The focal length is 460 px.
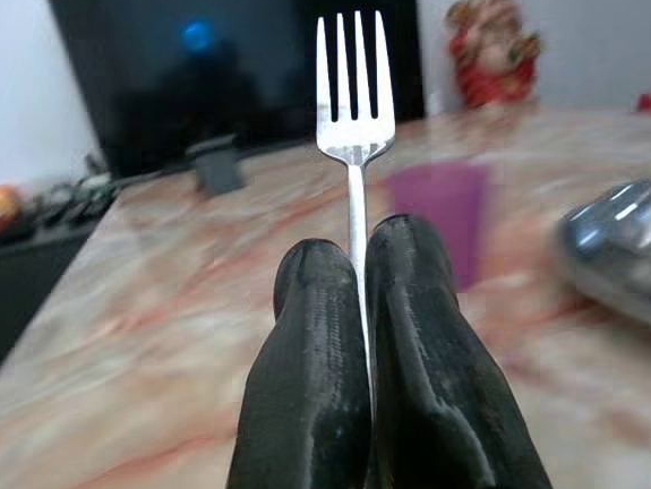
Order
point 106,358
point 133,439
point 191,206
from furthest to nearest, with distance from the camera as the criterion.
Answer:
point 191,206 > point 106,358 > point 133,439

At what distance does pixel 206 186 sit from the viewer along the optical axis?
69.7 cm

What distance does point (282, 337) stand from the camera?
0.068 meters

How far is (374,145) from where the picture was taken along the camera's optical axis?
0.130 m

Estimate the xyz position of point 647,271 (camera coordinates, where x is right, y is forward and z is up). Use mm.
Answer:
(156, 221, -13)

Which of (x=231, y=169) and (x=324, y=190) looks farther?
(x=231, y=169)

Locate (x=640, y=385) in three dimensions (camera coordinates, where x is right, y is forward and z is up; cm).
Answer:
(14.9, 21.5, -6.7)

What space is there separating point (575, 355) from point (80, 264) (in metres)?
0.532

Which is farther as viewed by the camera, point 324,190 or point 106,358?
point 324,190

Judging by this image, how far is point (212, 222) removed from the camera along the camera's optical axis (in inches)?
22.85

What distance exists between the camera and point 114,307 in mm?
421

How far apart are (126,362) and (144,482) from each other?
0.120 metres

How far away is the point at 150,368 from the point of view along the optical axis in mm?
319

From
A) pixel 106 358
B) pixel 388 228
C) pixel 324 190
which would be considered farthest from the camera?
pixel 324 190

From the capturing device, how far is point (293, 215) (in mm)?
529

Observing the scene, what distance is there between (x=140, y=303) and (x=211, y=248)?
106 millimetres

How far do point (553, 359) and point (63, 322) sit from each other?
40.2cm

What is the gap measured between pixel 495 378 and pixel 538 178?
1.477ft

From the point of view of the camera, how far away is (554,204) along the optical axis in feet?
1.310

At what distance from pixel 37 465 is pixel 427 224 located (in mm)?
276

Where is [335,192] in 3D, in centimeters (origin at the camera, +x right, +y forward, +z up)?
(1.3, 56.9, 6.4)

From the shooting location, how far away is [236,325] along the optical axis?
1.124 feet
